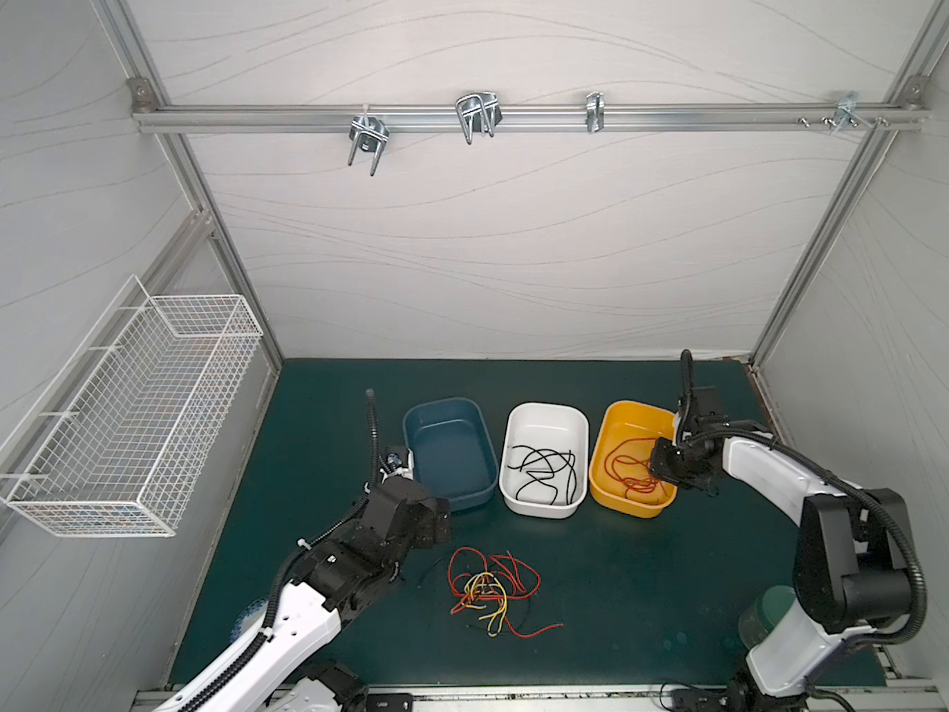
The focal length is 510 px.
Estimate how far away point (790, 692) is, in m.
0.629
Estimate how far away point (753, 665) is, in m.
0.658
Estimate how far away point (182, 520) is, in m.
0.612
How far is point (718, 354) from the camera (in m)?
1.269
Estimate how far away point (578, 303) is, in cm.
115.7
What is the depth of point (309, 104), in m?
0.819
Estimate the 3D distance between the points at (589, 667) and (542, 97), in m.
0.911
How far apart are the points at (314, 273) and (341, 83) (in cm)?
37.9
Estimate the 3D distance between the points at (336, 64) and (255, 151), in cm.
21.9
